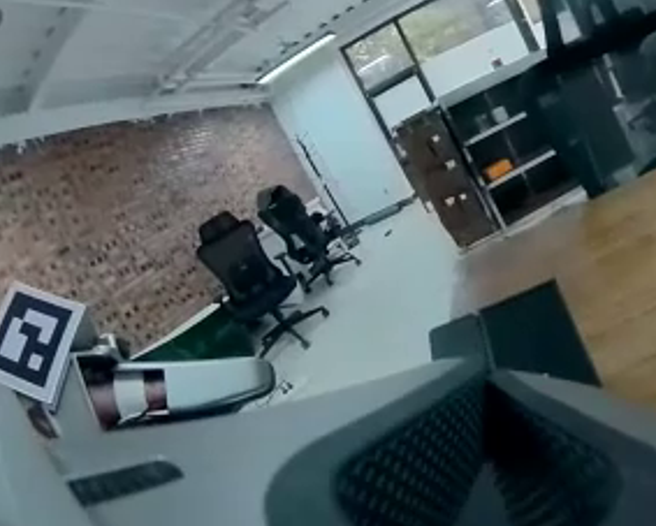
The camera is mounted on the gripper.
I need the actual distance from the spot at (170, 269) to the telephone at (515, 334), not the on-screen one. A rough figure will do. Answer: 345cm
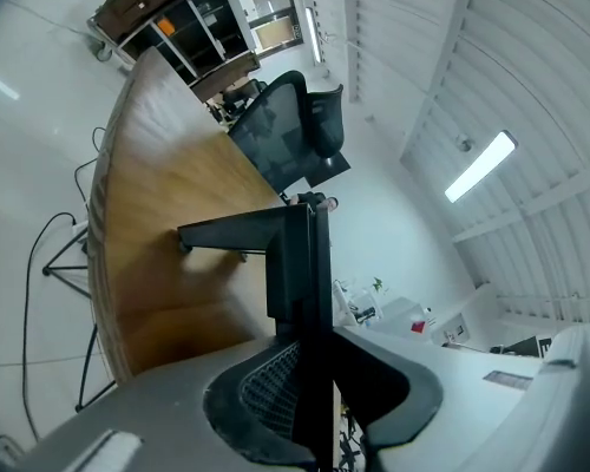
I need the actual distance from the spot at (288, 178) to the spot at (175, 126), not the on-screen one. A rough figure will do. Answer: 65cm
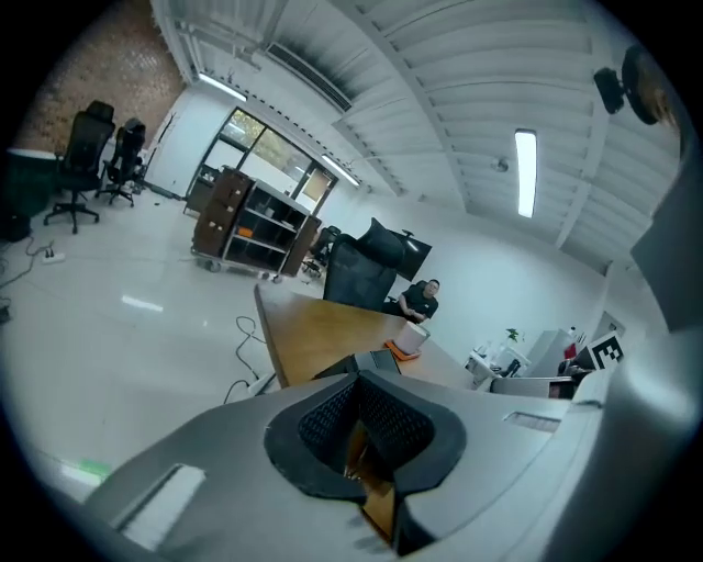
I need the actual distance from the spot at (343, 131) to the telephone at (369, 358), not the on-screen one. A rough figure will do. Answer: 341cm
